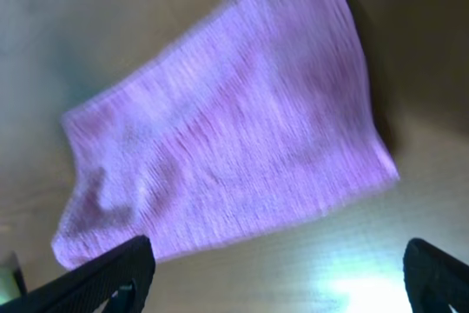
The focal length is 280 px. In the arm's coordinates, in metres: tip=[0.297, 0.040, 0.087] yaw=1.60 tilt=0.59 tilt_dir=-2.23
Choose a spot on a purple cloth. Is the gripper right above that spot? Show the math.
Purple cloth: pixel (227, 143)
Spot straight below the gripper: (345, 200)
Error right in the picture: about -0.094 m
Error up in the picture: about 0.035 m
Picture right, in the arm's axes = (cos(yaw), sin(yaw)) = (cos(1.60), sin(1.60)) = (-0.029, 1.000)
Picture up, in the arm's axes = (-sin(yaw), cos(yaw)) = (-1.000, -0.029)
Move = error right * picture right + error up * picture up = -0.094 * (-0.029, 1.000) + 0.035 * (-1.000, -0.029) = (-0.032, -0.095) m
Goal = tip + move = (0.297, 0.040) + (-0.032, -0.095) = (0.265, -0.055) m
Length of the move = sqrt((-0.032)^2 + (-0.095)^2) = 0.100 m
Lined up (within 0.02 m)? 0.100 >= 0.02, so no
